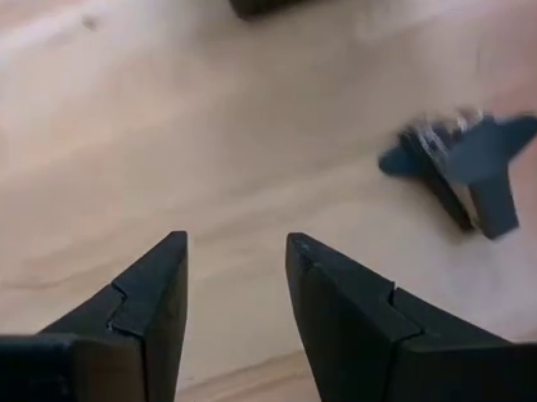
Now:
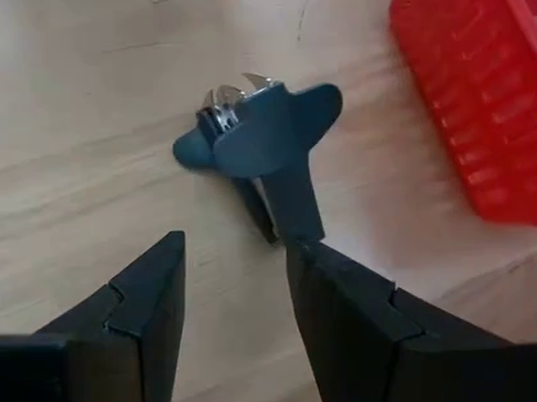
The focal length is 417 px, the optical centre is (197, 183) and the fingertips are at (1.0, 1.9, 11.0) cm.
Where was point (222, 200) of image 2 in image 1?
[420, 199]
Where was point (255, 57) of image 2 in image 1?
[439, 83]
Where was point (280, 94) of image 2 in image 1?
[490, 125]
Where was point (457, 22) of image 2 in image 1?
out of view
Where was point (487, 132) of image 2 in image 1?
out of view
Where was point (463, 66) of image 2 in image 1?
out of view
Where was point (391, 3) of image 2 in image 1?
out of view
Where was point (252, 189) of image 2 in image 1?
[449, 191]
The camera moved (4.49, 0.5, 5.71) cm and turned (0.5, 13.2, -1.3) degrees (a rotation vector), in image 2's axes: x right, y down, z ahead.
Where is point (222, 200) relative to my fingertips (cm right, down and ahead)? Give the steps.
Match in image 1: (420, 199)
Lens distortion: small
Corrected for the turn = (420, 199) rotated by (-0.5, -13.2, 1.3) degrees = (308, 205)
Parallax in x = 308 − 222 = 86 px
Pixels from centre = 308 − 197 = 111 px
Depth = (focal length × move right − pixels from centre × move ahead) ÷ parallax = (417 × 4.49 − 111 × 5.71) ÷ 86 = (1872.33 − 633.81) ÷ 86 = 1238.52 ÷ 86 = 14.4 cm
Right of the camera = (x − centre x) × depth ÷ focal length = (222 − 197) × 14.4 ÷ 417 = 0.9 cm
Down from the camera = (y − centre y) × depth ÷ focal length = (200 − 183) × 14.4 ÷ 417 = 0.6 cm
From the fingertips = (right, down, depth) − fingertips = (0.9, 0.6, 14.4) − (1.0, 1.9, 11.0) = (-0.1, -1.3, 3.4) cm
Would closing now pinch that exact spot? no
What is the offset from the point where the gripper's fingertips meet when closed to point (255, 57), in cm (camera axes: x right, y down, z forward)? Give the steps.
Match in image 1: (439, 83)
Lens distortion: small
Corrected for the turn = (439, 83) rotated by (-0.5, -13.2, 1.3) degrees = (325, 100)
Parallax in x = 325 − 255 = 70 px
Pixels from centre = 325 − 197 = 128 px
Depth = (focal length × move right − pixels from centre × move ahead) ÷ parallax = (417 × 4.49 − 128 × 5.71) ÷ 70 = (1872.33 − 730.88) ÷ 70 = 1141.45 ÷ 70 = 16.3 cm
Right of the camera = (x − centre x) × depth ÷ focal length = (255 − 197) × 16.3 ÷ 417 = 2.3 cm
Down from the camera = (y − centre y) × depth ÷ focal length = (57 − 183) × 16.3 ÷ 417 = -4.9 cm
From the fingertips = (right, down, depth) − fingertips = (2.3, -4.9, 16.3) − (1.0, 1.9, 11.0) = (1.3, -6.8, 5.3) cm
Would closing now pinch that exact spot? no
